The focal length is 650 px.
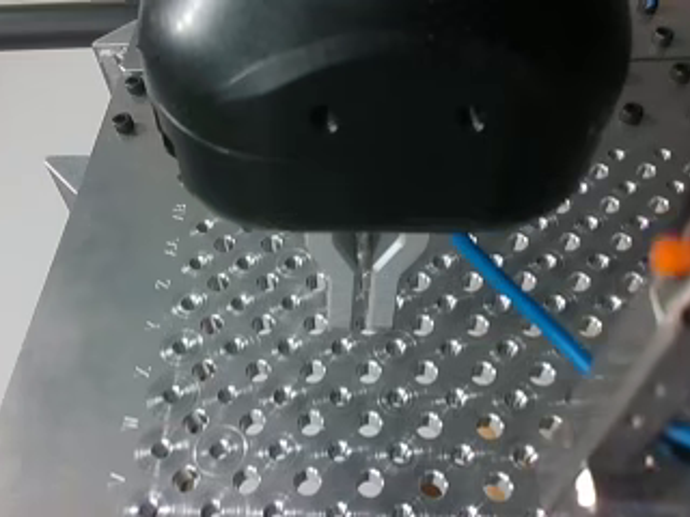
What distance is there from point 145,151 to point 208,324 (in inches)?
4.21

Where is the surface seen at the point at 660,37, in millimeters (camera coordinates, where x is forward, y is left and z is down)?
(351, -162, -114)

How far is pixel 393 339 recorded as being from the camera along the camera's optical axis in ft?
0.794

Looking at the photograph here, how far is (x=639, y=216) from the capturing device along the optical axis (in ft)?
0.908

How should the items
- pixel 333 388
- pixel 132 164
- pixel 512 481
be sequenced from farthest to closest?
1. pixel 132 164
2. pixel 333 388
3. pixel 512 481

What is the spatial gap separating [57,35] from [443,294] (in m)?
0.343

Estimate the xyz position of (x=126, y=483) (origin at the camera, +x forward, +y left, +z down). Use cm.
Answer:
(21.1, 7.2, 7.4)

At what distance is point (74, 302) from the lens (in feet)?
0.842

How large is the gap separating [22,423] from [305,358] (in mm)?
102

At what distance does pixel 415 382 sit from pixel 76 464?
11.9 centimetres

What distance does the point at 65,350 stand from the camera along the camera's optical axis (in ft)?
0.797

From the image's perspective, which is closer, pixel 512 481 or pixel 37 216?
pixel 512 481

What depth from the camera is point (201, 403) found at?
0.228 meters

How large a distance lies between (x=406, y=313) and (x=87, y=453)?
0.124 m

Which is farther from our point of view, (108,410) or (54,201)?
(54,201)

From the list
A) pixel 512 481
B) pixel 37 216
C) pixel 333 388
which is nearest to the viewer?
pixel 512 481

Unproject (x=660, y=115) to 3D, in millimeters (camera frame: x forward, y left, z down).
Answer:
(315, -146, -66)

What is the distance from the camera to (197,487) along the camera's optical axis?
20.9 centimetres

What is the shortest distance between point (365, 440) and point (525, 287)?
8.9 centimetres

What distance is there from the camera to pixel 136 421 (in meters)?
0.224

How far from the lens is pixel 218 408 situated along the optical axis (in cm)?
22.7

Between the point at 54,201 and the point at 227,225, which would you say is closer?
the point at 227,225

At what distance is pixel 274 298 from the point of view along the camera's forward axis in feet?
0.839
